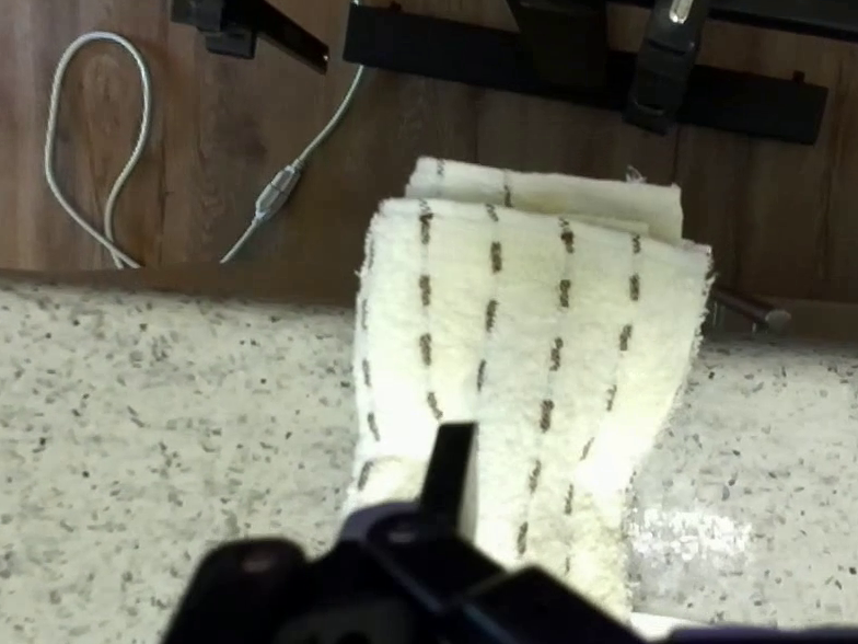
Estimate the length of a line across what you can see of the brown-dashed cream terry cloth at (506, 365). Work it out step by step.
Actual span ≈ 9.8 cm
Edge pixels: (357, 327), (670, 407)
Apparent span = √((670 − 357)² + (407 − 327)²) = 323 px
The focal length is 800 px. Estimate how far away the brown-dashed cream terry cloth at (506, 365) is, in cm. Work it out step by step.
Distance from the camera = focal length × actual span / apparent span = 800 × 9.8 / 323 = 24.3 cm
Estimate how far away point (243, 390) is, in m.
0.279
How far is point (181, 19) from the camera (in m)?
0.350
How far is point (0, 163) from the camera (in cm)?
118.2
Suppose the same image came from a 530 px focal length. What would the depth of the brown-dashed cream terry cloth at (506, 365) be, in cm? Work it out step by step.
Distance from the camera = focal length × actual span / apparent span = 530 × 9.8 / 323 = 16.1 cm
